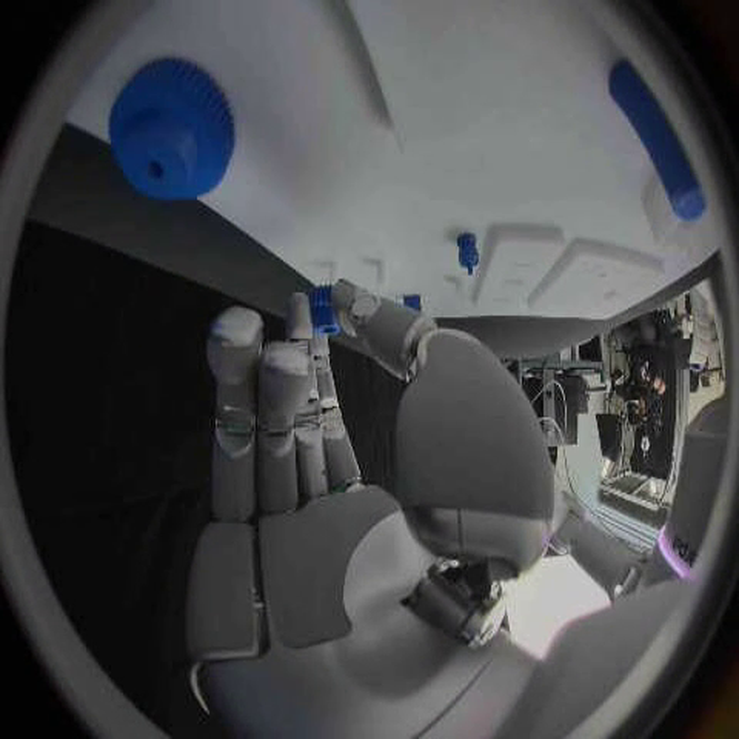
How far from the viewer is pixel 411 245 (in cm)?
14.0

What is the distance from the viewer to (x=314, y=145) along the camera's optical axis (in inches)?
2.73

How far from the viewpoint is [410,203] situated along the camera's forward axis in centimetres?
10.2

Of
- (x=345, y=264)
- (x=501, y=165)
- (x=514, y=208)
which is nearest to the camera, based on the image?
(x=501, y=165)

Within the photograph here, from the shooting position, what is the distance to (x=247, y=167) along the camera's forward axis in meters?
0.074

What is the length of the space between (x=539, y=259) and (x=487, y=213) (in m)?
0.058

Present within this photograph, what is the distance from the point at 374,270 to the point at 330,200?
0.080m

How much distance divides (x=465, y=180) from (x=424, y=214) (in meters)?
0.032

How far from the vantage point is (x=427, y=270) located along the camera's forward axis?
16.9 centimetres

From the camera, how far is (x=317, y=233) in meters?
0.131

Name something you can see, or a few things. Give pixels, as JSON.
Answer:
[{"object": "small blue peg", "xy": [322, 307]}, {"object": "blue gear", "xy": [171, 128]}]

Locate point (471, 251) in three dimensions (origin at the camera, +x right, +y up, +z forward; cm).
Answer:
(7.2, 6.2, 11.8)

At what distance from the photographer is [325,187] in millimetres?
93

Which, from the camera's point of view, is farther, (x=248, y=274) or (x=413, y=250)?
(x=248, y=274)

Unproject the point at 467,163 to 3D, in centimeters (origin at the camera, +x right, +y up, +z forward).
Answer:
(4.8, 7.5, 7.0)

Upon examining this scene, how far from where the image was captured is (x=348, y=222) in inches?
4.75

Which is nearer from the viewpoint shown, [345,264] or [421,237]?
[421,237]

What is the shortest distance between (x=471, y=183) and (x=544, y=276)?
0.112 m
